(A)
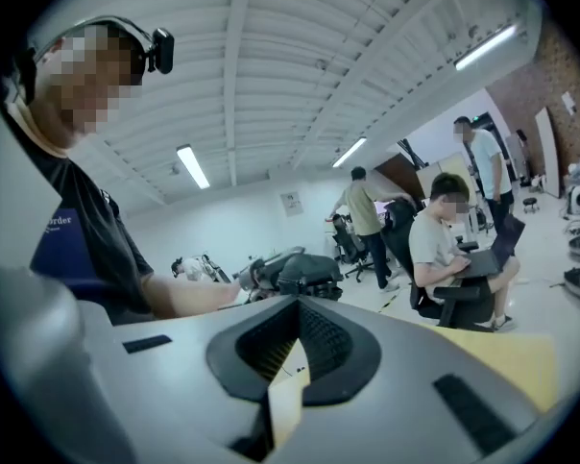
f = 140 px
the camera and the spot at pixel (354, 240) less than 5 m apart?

yes

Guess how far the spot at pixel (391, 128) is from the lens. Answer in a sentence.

In this image, the depth of the spot at pixel (391, 128) is roughly 2.54 m.

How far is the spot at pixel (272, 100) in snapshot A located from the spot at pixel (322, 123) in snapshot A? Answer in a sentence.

From the spot at pixel (272, 100) in snapshot A to the spot at pixel (322, 123) in snapshot A it is 0.99 m.

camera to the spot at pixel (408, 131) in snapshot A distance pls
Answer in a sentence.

The estimated depth of the spot at pixel (408, 131) in snapshot A from the camera is 2.41 m.

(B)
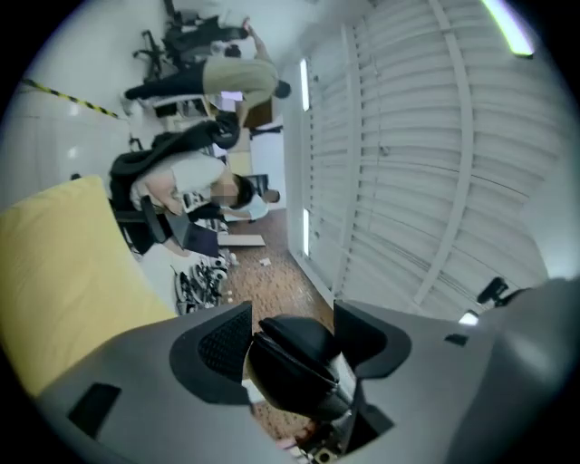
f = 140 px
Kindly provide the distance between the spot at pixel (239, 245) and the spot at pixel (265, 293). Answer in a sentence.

Taking depth into account, the spot at pixel (239, 245) and the spot at pixel (265, 293) are 2.34 m apart.

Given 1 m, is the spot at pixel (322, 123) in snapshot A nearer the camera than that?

no

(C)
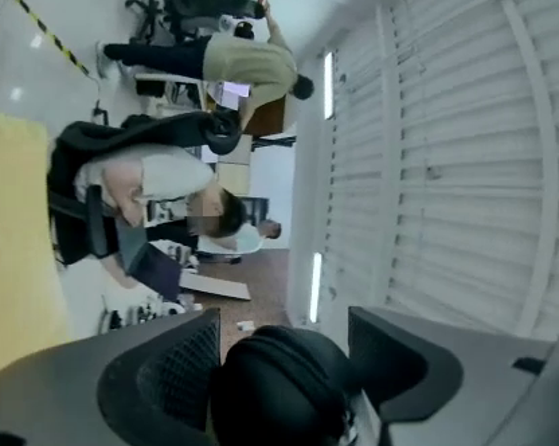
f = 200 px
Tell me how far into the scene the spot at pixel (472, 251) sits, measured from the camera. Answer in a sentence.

The spot at pixel (472, 251) has a depth from the camera of 1.29 m.

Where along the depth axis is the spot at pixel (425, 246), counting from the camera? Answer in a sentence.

From the viewpoint of this photo, the spot at pixel (425, 246) is 1.76 m away.

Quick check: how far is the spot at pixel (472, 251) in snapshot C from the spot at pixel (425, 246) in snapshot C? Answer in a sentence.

The actual distance between the spot at pixel (472, 251) in snapshot C and the spot at pixel (425, 246) in snapshot C is close to 0.49 m.

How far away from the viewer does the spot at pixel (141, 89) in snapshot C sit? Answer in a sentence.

In camera coordinates, the spot at pixel (141, 89) in snapshot C has a depth of 1.71 m.

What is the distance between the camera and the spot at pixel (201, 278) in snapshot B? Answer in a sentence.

Relative to the camera, the spot at pixel (201, 278) in snapshot B sits at a depth of 2.13 m.

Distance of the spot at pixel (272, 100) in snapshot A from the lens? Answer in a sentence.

The spot at pixel (272, 100) in snapshot A sits 1.57 m from the camera.

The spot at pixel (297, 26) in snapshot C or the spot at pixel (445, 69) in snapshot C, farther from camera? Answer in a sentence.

In terms of distance to the camera, between the spot at pixel (297, 26) in snapshot C and the spot at pixel (445, 69) in snapshot C the larger belongs to the spot at pixel (297, 26) in snapshot C.

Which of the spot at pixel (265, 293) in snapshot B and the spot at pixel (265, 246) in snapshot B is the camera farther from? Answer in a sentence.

Ranking the spot at pixel (265, 293) in snapshot B and the spot at pixel (265, 246) in snapshot B by depth, the farther comes out as the spot at pixel (265, 246) in snapshot B.

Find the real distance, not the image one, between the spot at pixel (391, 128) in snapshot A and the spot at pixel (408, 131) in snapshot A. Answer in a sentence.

The spot at pixel (408, 131) in snapshot A lies at a distance from the spot at pixel (391, 128) in snapshot A of about 0.43 m.

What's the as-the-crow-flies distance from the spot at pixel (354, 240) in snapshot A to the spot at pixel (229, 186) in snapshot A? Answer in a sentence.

Measured in 3D, the distance from the spot at pixel (354, 240) in snapshot A to the spot at pixel (229, 186) in snapshot A is 3.09 m.

